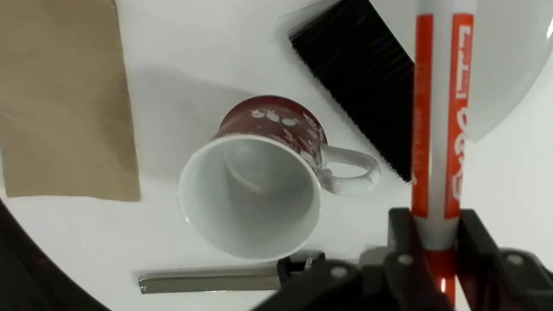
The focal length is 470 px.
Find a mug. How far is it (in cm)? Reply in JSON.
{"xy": [256, 175], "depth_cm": 37.3}
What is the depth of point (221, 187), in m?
0.344
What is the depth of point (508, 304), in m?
0.115
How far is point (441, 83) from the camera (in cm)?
14.3
